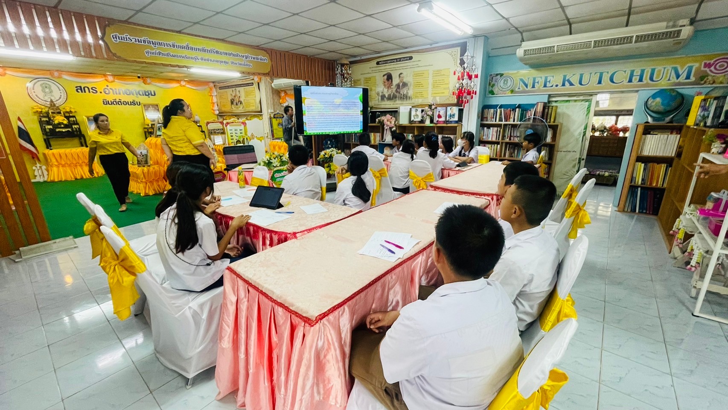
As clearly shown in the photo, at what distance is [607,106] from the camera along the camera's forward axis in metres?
7.77

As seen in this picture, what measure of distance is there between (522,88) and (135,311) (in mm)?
6288

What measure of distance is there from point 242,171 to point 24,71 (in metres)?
8.47

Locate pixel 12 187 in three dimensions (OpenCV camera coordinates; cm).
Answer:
(-376, -19, 311)

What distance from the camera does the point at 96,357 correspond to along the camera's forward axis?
1.83m

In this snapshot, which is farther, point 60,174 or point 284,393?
point 60,174

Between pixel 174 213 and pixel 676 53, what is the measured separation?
6413 mm

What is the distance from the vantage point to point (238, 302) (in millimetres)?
1307

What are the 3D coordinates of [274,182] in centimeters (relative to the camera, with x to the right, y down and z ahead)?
(-101, -26, 329)

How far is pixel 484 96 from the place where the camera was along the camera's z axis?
5668 millimetres

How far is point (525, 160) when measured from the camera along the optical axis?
436 cm

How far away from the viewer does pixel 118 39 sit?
12.5 feet

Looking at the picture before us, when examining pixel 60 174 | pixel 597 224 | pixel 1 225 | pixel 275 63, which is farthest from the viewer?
pixel 60 174

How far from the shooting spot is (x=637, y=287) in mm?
2576

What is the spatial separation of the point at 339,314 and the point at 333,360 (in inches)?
6.6

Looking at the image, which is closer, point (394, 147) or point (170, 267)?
point (170, 267)

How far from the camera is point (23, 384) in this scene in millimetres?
1653

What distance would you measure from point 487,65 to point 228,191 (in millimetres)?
5233

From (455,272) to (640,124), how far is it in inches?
208

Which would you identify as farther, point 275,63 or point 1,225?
point 275,63

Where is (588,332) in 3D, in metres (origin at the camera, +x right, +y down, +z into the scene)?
(1.58, 0.89, 2.05)

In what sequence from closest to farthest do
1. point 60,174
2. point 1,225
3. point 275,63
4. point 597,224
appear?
point 1,225 < point 597,224 < point 275,63 < point 60,174

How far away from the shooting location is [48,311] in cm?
228
